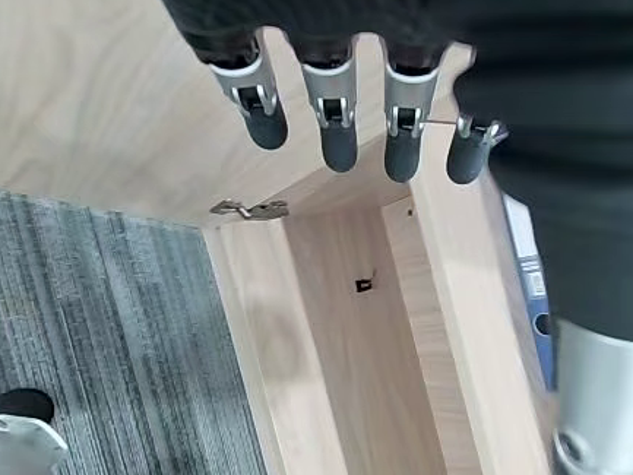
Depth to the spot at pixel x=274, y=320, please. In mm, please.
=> 750mm
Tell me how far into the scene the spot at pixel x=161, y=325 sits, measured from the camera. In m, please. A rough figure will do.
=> 0.70m
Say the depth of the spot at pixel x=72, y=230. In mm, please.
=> 675mm
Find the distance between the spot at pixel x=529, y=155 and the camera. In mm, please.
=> 67mm
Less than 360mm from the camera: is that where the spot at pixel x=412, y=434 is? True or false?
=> False
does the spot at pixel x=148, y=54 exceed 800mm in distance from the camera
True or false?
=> False
